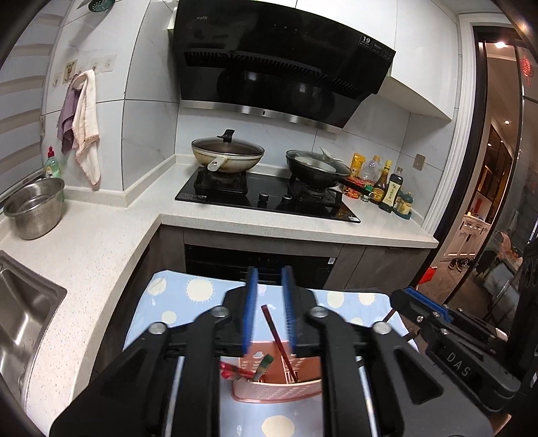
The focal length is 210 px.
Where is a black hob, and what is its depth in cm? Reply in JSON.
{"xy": [243, 190], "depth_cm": 85.4}
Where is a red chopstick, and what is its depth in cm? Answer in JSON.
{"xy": [271, 328], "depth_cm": 22.5}
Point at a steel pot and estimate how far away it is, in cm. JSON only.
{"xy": [223, 154], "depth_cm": 72.4}
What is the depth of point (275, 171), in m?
1.16
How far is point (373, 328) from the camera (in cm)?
6.3
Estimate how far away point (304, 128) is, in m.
1.08
